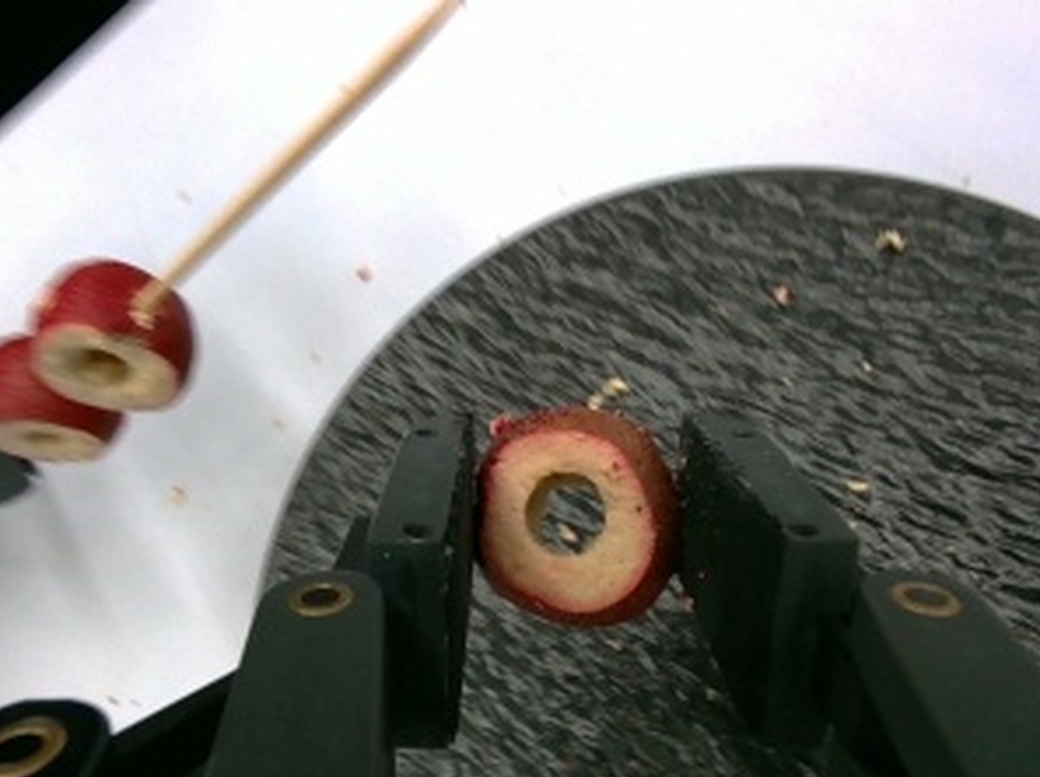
Question: What's the actual width across the round fruit slice near (562, 446)?
A) 3.4 centimetres B) 2.2 centimetres
Answer: B) 2.2 centimetres

Question: In terms of depth, which comes first from the camera: the round fruit slice near (562, 446) or the cored apple slice near (113, 358)?
A) the cored apple slice B) the round fruit slice
Answer: B) the round fruit slice

